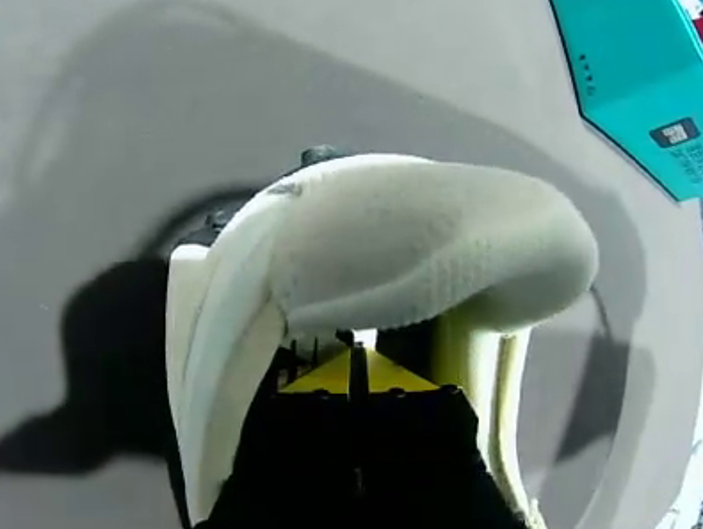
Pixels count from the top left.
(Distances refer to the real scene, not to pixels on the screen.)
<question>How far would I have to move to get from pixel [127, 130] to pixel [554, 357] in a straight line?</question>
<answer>28.2cm</answer>
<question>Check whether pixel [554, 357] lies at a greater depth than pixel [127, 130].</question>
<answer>Yes</answer>
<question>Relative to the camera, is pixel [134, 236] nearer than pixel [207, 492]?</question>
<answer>No</answer>
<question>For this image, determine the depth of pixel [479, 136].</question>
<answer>21.7cm</answer>
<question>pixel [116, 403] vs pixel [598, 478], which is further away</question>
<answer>Pixel [598, 478]</answer>
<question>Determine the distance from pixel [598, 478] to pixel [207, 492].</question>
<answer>36.8cm</answer>
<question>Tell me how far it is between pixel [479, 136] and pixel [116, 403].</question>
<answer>23.9cm</answer>
